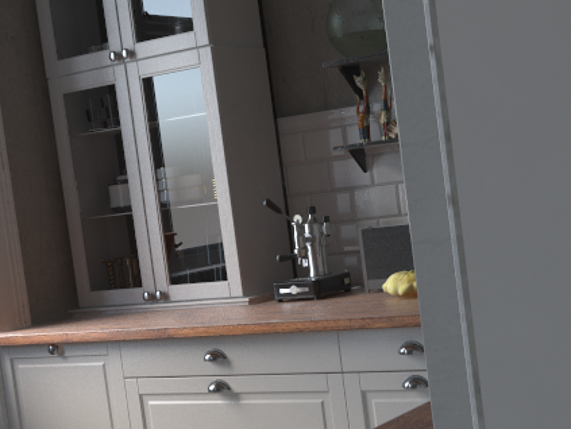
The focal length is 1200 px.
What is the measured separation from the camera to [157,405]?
3966 millimetres

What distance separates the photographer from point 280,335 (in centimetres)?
366

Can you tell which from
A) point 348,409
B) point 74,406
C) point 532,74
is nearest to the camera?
point 532,74

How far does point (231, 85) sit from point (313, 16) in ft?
1.42

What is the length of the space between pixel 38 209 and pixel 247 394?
1.38 metres

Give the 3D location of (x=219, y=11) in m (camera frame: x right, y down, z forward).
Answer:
(-0.24, -0.73, 4.33)

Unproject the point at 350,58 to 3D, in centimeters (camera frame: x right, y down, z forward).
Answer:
(23, -54, 417)

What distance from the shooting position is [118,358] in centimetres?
404

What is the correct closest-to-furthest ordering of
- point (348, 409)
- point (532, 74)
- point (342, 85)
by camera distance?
point (532, 74) < point (348, 409) < point (342, 85)

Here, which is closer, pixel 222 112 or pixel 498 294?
pixel 498 294

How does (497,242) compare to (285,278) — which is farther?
(285,278)

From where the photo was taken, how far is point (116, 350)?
13.2ft

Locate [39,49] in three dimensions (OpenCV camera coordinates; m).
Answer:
(-0.97, -0.65, 4.79)

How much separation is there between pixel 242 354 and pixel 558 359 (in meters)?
3.34

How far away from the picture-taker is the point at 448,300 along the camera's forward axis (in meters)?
0.51

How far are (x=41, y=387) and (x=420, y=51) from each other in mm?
3918

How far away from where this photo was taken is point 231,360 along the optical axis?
3.77 m

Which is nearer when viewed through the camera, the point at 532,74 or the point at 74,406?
the point at 532,74

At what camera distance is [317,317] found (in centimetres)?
357

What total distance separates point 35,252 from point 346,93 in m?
1.35

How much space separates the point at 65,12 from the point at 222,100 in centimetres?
80

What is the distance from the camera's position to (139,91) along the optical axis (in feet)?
14.6

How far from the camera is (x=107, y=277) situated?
4.65 meters
